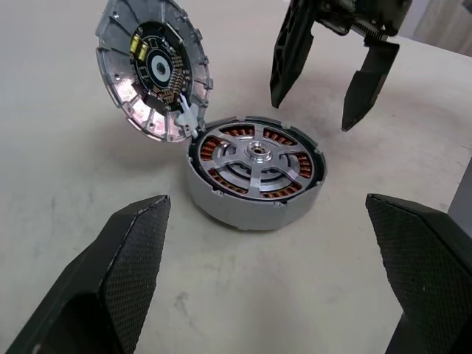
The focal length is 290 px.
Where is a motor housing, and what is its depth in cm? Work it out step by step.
Location: (220, 210)
Edge pixels: (187, 173), (326, 173)
Span in pixels = 326 - 187 = 139 px
True span ≈ 8.7 cm
Depth = focal length · true span / span in pixels = 290 · 8.7 / 139 = 18.2 cm
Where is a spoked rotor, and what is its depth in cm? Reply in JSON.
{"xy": [255, 164], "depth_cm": 18.3}
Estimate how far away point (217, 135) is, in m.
0.197
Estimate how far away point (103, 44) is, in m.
0.140
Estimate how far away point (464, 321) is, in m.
0.059
